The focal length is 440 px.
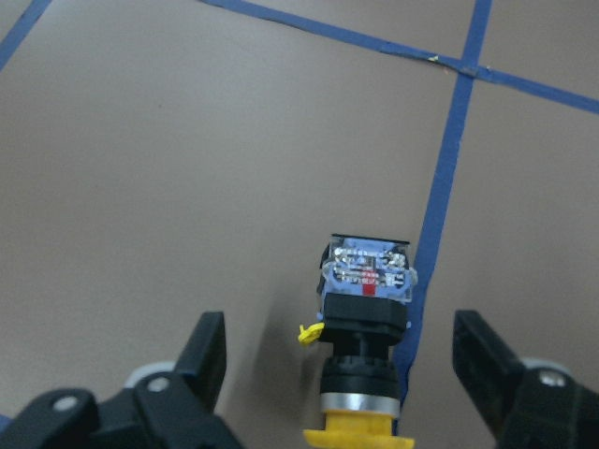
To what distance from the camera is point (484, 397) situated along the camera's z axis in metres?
0.131

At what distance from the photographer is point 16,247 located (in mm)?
190

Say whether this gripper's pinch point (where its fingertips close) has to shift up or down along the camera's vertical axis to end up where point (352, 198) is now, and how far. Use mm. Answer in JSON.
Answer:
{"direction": "up", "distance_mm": 50}

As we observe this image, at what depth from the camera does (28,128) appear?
0.697ft

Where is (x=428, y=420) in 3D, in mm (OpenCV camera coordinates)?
(48, 79, 174)

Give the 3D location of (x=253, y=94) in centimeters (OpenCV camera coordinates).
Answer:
(-2.8, -6.7, 22.8)

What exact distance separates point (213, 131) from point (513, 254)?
155 mm

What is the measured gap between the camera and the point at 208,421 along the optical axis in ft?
0.275

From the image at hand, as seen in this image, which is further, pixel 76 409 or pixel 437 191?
pixel 437 191

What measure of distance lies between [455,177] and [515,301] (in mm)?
65

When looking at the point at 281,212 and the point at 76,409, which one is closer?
the point at 76,409

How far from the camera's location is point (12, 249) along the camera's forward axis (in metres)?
0.190

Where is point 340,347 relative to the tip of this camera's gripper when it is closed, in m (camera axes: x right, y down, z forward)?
(0.001, 0.007, 0.002)

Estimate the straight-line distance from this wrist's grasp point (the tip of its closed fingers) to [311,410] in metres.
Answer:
0.039

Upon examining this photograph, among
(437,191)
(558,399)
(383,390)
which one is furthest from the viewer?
(437,191)

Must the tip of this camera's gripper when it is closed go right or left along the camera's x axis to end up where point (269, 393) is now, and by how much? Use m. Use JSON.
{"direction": "left", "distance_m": 0.027}

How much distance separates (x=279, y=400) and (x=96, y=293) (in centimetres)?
8.9

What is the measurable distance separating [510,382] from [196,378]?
82 millimetres

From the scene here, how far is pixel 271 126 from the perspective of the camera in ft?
0.725

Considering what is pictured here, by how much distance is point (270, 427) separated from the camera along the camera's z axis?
0.169m

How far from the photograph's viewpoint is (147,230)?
7.73 inches

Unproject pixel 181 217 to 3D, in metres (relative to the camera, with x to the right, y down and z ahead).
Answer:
(-0.058, -0.002, 0.200)

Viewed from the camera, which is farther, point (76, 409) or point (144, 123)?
point (144, 123)

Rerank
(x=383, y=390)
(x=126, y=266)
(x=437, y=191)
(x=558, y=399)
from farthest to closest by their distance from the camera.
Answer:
(x=437, y=191), (x=126, y=266), (x=383, y=390), (x=558, y=399)

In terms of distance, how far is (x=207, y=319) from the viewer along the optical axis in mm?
143

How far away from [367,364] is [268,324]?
4.9 cm

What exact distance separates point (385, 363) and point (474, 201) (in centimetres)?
9.9
